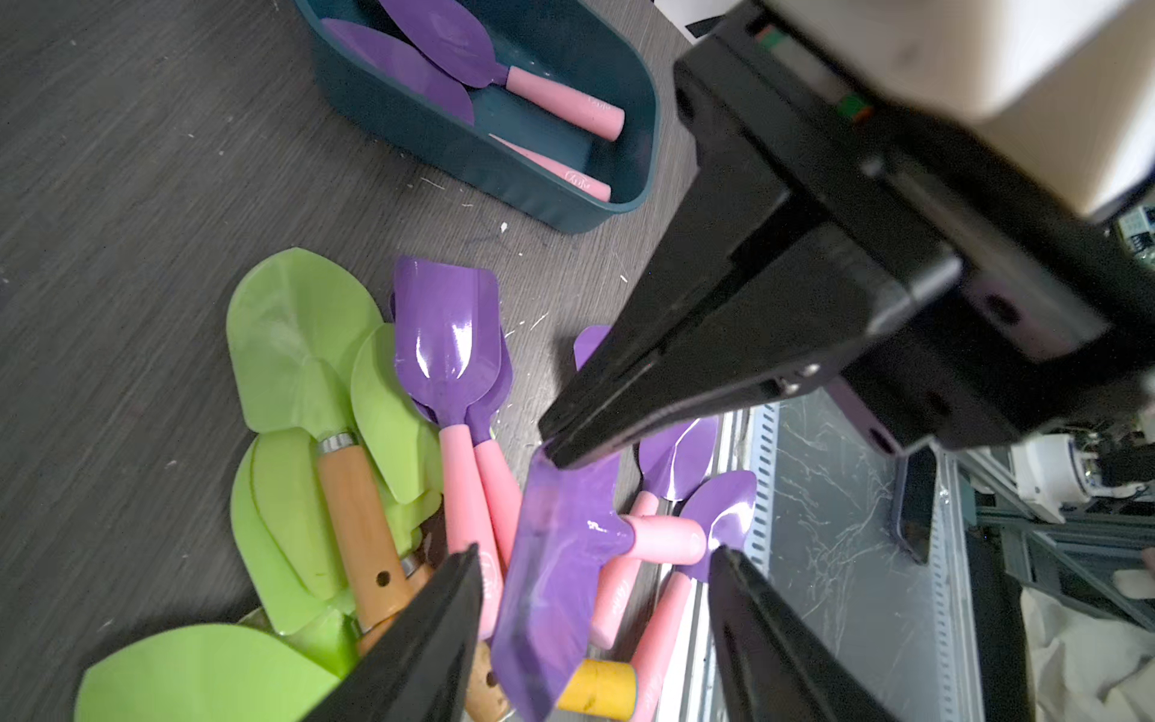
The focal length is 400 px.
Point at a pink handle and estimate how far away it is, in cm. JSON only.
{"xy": [591, 114], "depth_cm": 33.5}
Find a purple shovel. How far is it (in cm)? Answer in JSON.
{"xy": [443, 28], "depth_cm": 29.9}
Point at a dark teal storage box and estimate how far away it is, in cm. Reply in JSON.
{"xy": [551, 36], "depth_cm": 33.3}
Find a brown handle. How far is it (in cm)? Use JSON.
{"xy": [382, 595], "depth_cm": 18.7}
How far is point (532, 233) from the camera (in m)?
0.324
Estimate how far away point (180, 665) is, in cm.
16.7
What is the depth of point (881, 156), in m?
0.075
